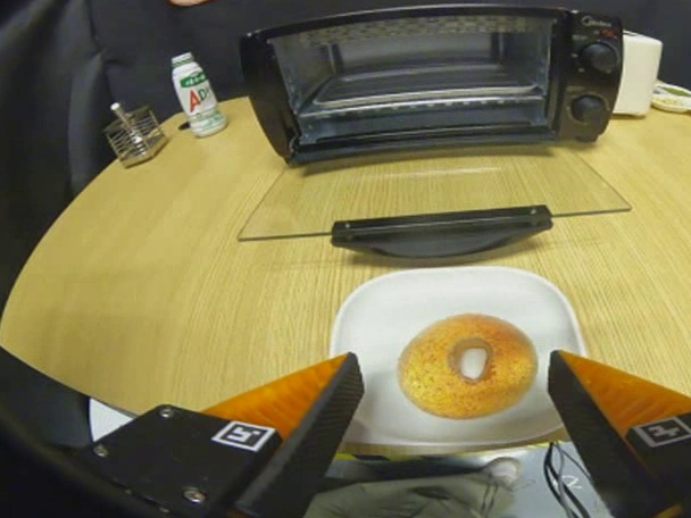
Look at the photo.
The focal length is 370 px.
**Question:** Depth-wise, how much farther is the surface at (467, 98) than the dark handle at pixel (441, 227)?
**Answer:** by 4.0 in

**Question:** Of the small bottle at pixel (198, 94) and the white box at pixel (639, 74), which has the smaller depth?
**Answer:** Closer: the white box

**Question:** Which object has the greater depth, the surface at (629, 230) or the surface at (299, 207)?
**Answer:** The surface at (299, 207), I'd say.

**Question:** The dark handle at pixel (441, 227) is how far from the surface at (198, 168)?
**Answer:** About 17.1 in apart.

**Question:** Not the pixel distance, the real one: how far is the white box at pixel (639, 74) from the small bottle at pixel (198, 94)?
**Answer:** 28.3 in

**Question:** From where this photo was taken, how far away is the surface at (198, 168)?
**Answer:** Looks like 20.9 in.

**Question:** what is distance of the surface at (236, 92) to the camera
**Answer:** Looks like 38.0 in.

**Question:** Estimate depth: the surface at (579, 140).
**Answer:** Around 14.1 in.

